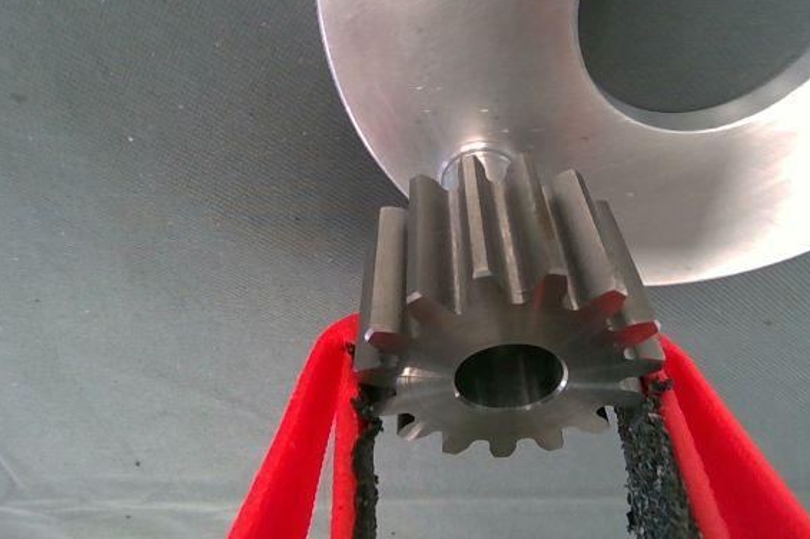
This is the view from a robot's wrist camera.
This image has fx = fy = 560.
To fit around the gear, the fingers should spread 4.0 centimeters.
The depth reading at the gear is 7.0 centimeters.
